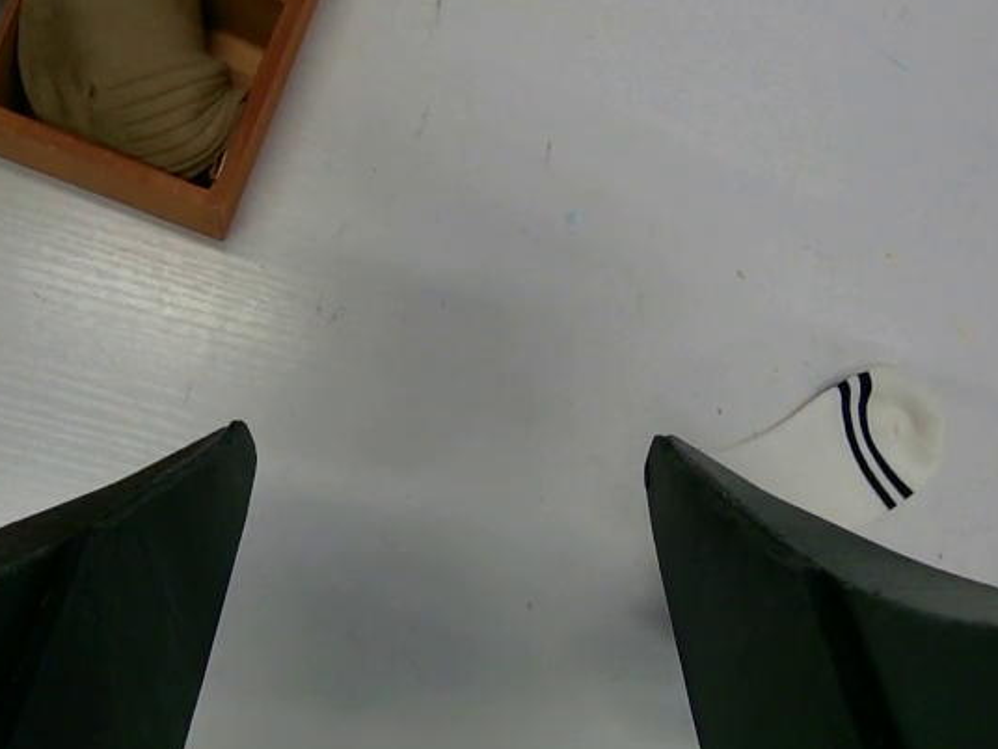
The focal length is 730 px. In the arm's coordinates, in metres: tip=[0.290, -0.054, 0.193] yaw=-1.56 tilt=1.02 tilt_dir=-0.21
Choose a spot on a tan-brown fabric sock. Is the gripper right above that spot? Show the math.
Tan-brown fabric sock: pixel (118, 68)
Where the gripper would land: (325, 442)
Error right in the image ≈ -0.087 m
Error up in the image ≈ 0.135 m
Image right, in the arm's axes = (cos(yaw), sin(yaw)) = (cos(-1.56), sin(-1.56)) = (0.011, -1.000)
Image up, in the arm's axes = (-sin(yaw), cos(yaw)) = (1.000, 0.011)
Move = error right × image right + error up × image up = -0.087 × (0.011, -1.000) + 0.135 × (1.000, 0.011) = (0.134, 0.088) m
New position = tip + move = (0.290, -0.054) + (0.134, 0.088) = (0.424, 0.034) m
Distance to move = √(0.134² + 0.088²) = 0.160 m
Lined up (within 0.02 m)? 0.160 ≥ 0.02, so no
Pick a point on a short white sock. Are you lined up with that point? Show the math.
Short white sock: pixel (863, 446)
Where the gripper would land: (325, 442)
Error right in the image ≈ 0.304 m
Error up in the image ≈ -0.001 m
Image right, in the arm's axes = (cos(yaw), sin(yaw)) = (cos(-1.56), sin(-1.56)) = (0.011, -1.000)
Image up, in the arm's axes = (-sin(yaw), cos(yaw)) = (1.000, 0.011)
Move = error right × image right + error up × image up = 0.304 × (0.011, -1.000) + (-0.001) × (1.000, 0.011) = (0.002, -0.304) m
New position = tip + move = (0.290, -0.054) + (0.002, -0.304) = (0.292, -0.358) m
Distance to move = √(0.002² + (-0.304)²) = 0.304 m
Lined up (within 0.02 m)? 0.304 ≥ 0.02, so no
